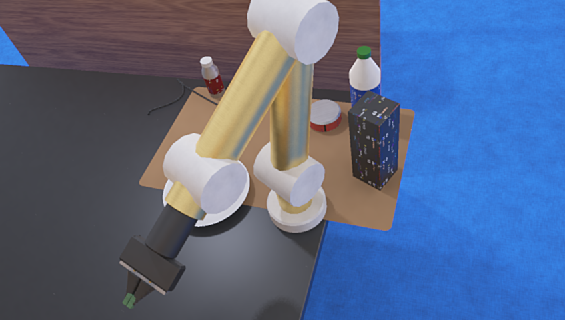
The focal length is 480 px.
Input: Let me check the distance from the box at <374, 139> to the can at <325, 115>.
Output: 261 mm
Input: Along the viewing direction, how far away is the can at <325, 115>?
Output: 1171 mm
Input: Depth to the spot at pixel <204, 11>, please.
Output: 1521 mm
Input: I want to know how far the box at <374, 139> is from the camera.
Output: 929 mm
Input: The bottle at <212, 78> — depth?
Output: 1271 mm
